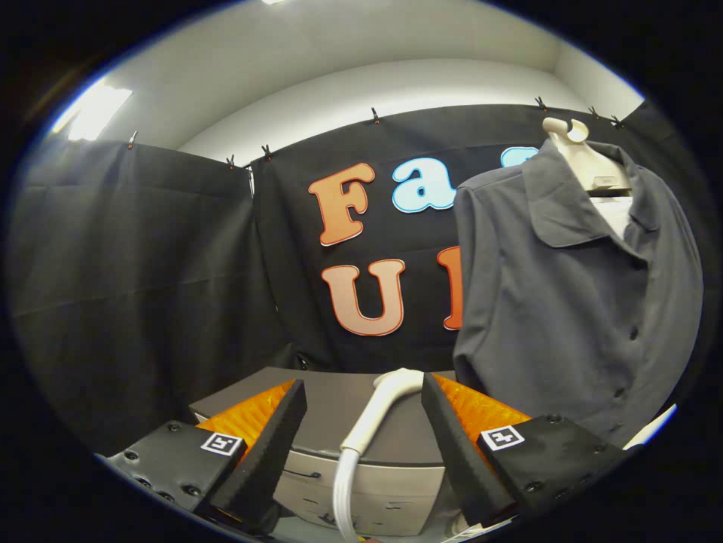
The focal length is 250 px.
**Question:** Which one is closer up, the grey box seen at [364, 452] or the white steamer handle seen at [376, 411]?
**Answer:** grey box

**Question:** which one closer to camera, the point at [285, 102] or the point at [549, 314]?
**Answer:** point at [549, 314]

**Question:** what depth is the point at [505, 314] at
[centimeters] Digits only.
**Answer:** 21.4

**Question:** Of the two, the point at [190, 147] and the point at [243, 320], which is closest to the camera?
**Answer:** point at [243, 320]

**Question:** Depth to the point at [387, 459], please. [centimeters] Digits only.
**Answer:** 23.5

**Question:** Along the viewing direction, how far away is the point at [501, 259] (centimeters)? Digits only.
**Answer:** 23.1

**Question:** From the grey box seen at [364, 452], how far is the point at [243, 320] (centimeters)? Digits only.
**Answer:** 77.2

